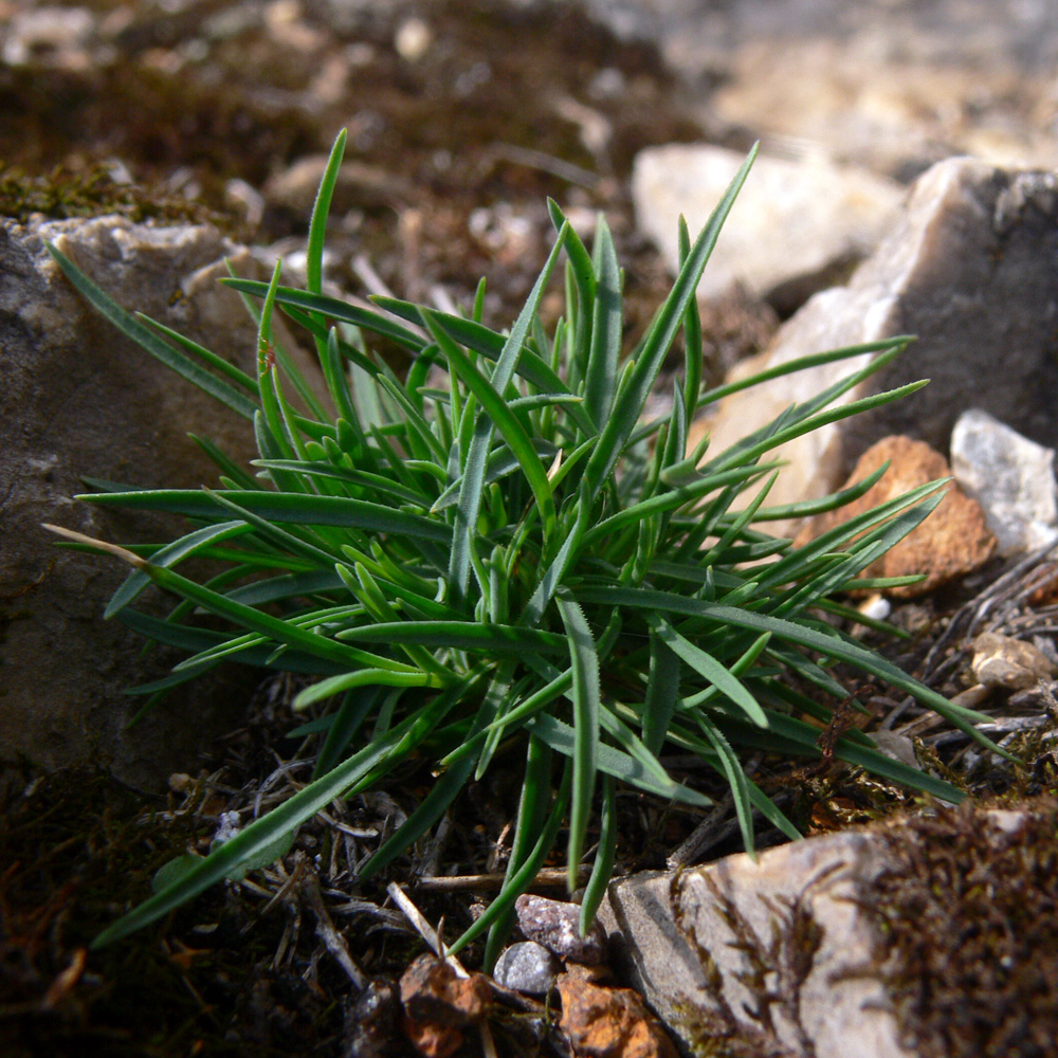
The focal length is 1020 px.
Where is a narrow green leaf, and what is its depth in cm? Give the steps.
Position in the image: (581, 727)
Edges: (572, 890), (579, 606)
Apparent size = √((579 - 572)² + (890 - 606)²) = 284 px
True size ≈ 2.9 cm
Distance from the camera = focal length · true size / apparent size = 1020 · 2.9 / 284 = 10.4 cm
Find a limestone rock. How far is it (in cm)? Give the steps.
Position in the image: (763, 218)
Edges: (634, 199), (881, 233)
Apparent size = √((881 - 634)² + (233 - 199)²) = 249 px
True size ≈ 5.6 cm
Distance from the camera = focal length · true size / apparent size = 1020 · 5.6 / 249 = 22.9 cm
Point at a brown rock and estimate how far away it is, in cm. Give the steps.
Position in the image: (933, 536)
Edges: (859, 460), (969, 570)
Apparent size = √((969 - 859)² + (570 - 460)²) = 156 px
True size ≈ 2.4 cm
Distance from the camera = focal length · true size / apparent size = 1020 · 2.4 / 156 = 15.7 cm
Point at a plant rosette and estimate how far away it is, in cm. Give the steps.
Position in the image: (508, 559)
Edges: (95, 482), (978, 717)
Apparent size = √((978 - 95)² + (717 - 482)²) = 914 px
True size ≈ 11.3 cm
Distance from the camera = focal length · true size / apparent size = 1020 · 11.3 / 914 = 12.6 cm
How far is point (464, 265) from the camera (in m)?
0.224
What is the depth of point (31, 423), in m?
0.137
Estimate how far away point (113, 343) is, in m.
0.147
